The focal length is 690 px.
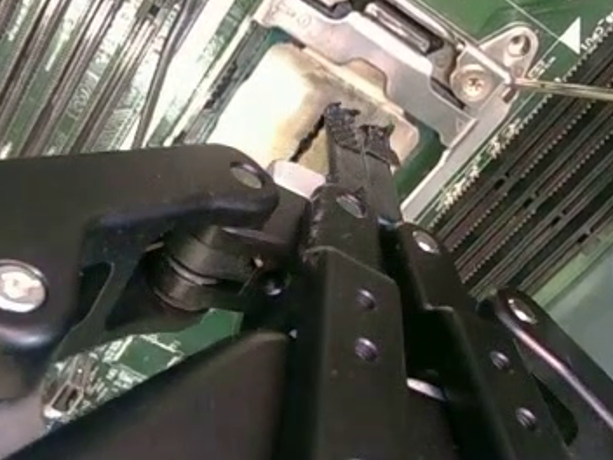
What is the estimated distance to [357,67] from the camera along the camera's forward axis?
15.7cm

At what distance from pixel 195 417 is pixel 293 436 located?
0.010 meters

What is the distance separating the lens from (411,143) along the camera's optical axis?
0.167m

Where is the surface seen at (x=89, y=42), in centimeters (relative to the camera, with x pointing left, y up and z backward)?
(5.0, 4.4, -15.8)

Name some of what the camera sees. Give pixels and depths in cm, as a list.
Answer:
- cpu (267, 105): 16.1 cm

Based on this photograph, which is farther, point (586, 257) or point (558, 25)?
point (586, 257)

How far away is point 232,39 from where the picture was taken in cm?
15.7

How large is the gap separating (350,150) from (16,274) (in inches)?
3.58

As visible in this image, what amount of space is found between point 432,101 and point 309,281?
0.080 m

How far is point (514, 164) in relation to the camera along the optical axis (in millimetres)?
178

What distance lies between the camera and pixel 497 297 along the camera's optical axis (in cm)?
12.1

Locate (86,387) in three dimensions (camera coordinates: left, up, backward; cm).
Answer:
(6.9, -5.0, -21.9)

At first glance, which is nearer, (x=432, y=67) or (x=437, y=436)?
(x=437, y=436)

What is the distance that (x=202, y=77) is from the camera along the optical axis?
16.2cm

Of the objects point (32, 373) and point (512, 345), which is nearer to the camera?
point (32, 373)

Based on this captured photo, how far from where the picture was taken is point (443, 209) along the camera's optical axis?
0.185 meters

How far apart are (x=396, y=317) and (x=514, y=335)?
1.13 inches

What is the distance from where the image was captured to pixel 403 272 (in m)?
0.117
